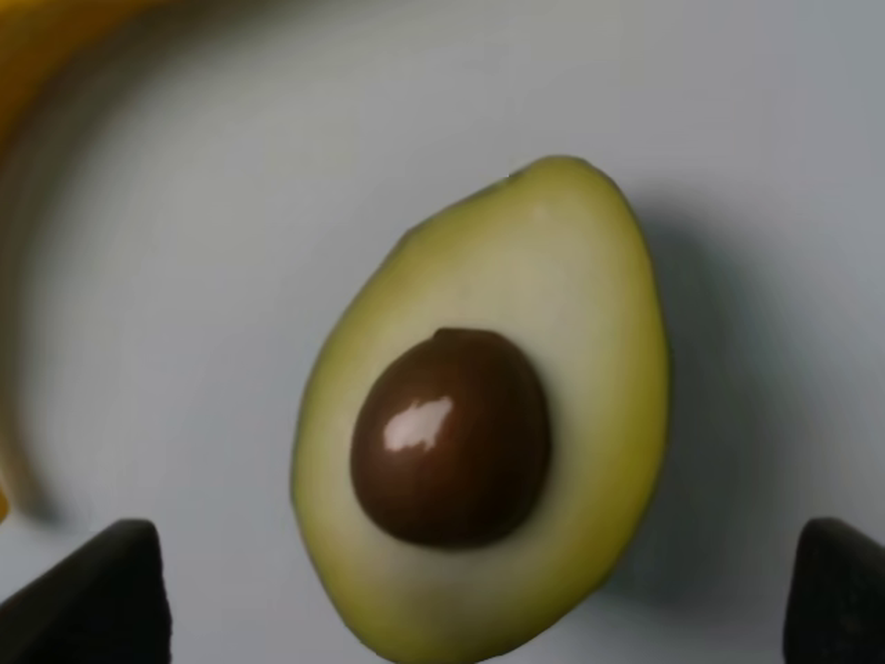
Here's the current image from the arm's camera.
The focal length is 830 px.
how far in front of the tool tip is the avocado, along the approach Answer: roughly 1.7 centimetres
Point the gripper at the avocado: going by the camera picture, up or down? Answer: up
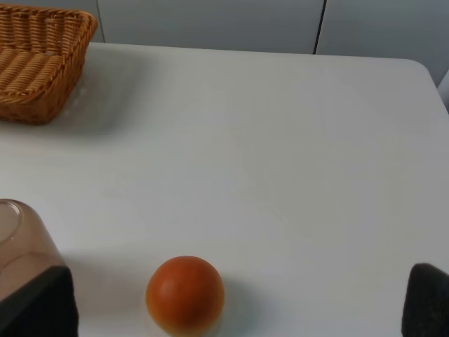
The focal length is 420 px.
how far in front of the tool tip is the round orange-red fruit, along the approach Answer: roughly 17.1 centimetres
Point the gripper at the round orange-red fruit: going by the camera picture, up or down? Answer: down
